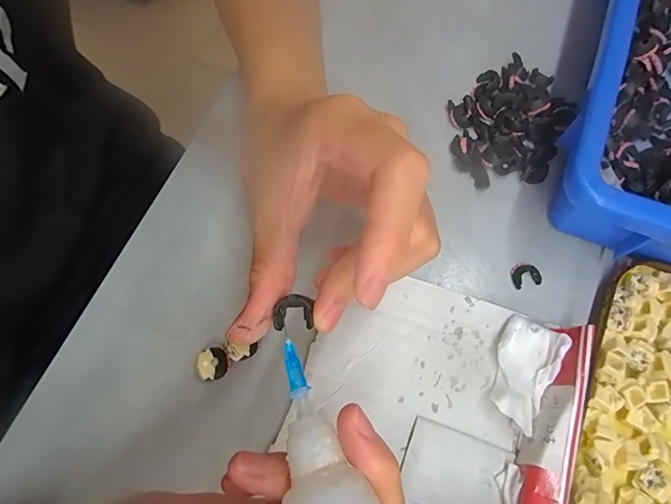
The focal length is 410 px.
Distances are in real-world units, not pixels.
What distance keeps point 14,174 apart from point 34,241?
4.5 centimetres

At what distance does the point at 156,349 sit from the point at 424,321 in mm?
146

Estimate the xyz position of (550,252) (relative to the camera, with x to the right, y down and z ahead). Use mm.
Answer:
(128, 0, 232)

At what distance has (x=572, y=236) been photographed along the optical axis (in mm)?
232

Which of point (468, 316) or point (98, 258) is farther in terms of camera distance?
point (98, 258)

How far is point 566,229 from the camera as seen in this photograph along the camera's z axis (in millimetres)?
232

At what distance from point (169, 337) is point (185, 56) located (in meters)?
0.331

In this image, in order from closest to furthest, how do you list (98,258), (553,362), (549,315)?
1. (553,362)
2. (549,315)
3. (98,258)

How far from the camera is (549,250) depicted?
232 mm

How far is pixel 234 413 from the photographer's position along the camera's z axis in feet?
0.706

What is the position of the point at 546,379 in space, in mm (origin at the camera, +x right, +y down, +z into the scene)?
(109, 66, 201)

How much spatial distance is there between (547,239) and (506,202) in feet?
0.108

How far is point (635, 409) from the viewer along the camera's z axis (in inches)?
7.49

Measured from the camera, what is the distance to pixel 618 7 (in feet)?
0.683

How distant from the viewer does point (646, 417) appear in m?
0.189

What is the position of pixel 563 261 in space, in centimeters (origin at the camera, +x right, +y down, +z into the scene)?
(13.5, 0.6, 23.0)

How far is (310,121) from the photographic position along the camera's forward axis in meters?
0.144

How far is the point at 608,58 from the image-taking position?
7.85 inches

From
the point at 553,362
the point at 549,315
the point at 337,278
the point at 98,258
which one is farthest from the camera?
the point at 98,258

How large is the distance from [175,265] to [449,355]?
0.164m

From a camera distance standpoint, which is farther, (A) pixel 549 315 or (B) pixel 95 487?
(A) pixel 549 315

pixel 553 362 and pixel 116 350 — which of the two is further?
pixel 116 350

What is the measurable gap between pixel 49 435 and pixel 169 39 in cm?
37.2
